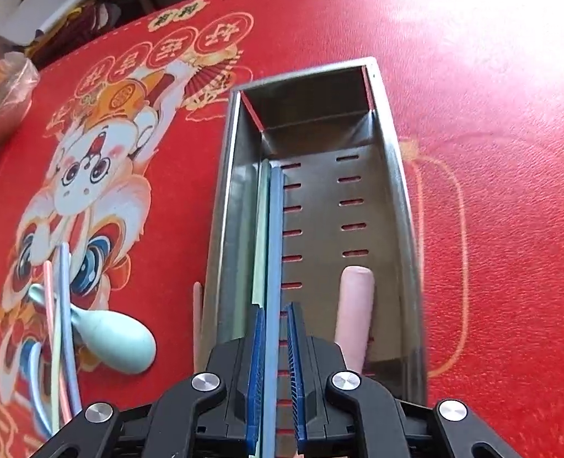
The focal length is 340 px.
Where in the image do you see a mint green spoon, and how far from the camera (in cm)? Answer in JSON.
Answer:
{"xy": [119, 338], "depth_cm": 18.7}

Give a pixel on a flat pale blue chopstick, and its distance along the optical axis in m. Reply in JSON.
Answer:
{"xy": [276, 267], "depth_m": 0.190}

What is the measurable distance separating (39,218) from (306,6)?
366 millimetres

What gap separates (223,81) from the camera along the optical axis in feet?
0.941

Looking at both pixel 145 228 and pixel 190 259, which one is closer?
pixel 190 259

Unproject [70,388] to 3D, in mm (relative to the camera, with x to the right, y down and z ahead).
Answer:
(-148, 112, 187)

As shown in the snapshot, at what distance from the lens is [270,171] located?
0.218 m

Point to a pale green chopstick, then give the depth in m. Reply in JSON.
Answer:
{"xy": [261, 222], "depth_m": 0.203}

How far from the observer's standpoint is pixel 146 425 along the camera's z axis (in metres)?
0.069

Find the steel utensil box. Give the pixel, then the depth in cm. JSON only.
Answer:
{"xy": [395, 200], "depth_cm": 14.6}

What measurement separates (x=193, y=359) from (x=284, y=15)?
0.333 m

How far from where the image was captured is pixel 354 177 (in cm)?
20.3

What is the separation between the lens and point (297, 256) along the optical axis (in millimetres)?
192

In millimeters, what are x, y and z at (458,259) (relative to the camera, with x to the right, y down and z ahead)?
(94, 16, 163)

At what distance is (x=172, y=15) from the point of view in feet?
1.345

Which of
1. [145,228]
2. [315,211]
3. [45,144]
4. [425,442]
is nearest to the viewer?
[425,442]

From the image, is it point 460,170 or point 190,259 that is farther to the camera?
point 190,259

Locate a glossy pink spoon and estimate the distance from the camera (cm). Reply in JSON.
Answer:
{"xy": [353, 305], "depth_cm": 16.2}

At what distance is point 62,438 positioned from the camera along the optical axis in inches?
2.09

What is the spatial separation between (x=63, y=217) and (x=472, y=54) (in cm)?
39.5

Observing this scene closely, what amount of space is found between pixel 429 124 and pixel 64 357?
30.0cm

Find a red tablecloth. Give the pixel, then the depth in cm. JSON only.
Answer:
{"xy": [527, 145], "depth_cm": 17.4}

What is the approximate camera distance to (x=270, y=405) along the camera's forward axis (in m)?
0.159
